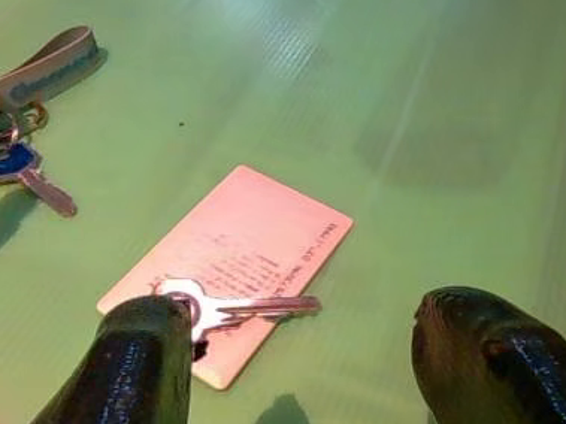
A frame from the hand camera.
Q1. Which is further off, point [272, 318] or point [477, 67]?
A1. point [477, 67]

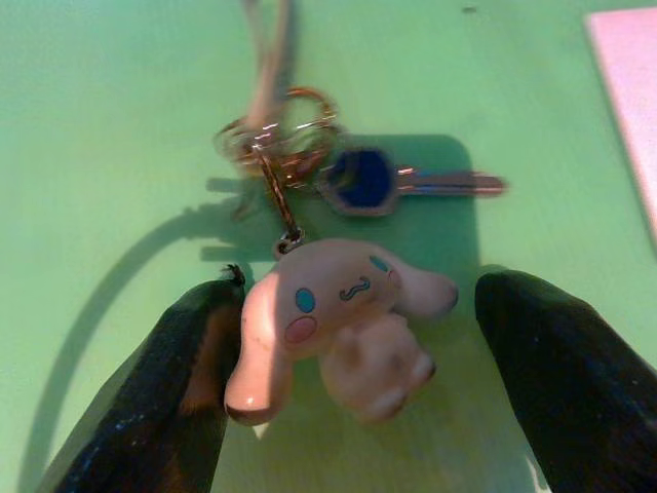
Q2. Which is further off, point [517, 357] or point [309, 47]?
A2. point [309, 47]

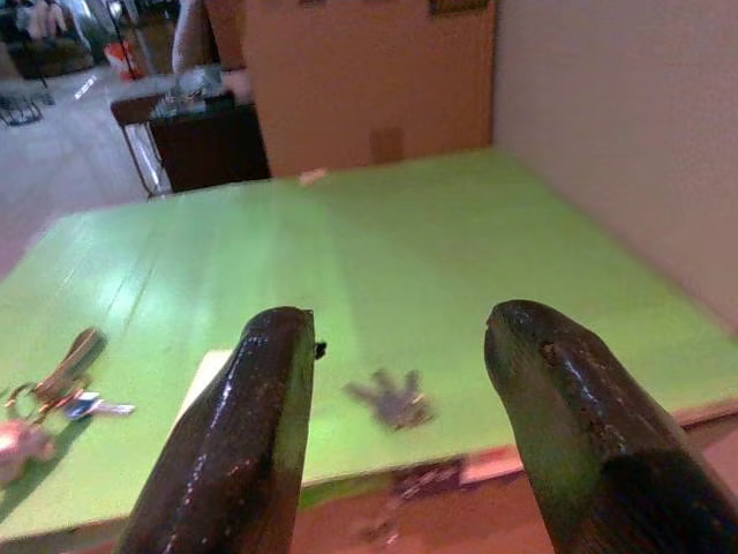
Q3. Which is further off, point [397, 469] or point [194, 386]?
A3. point [194, 386]

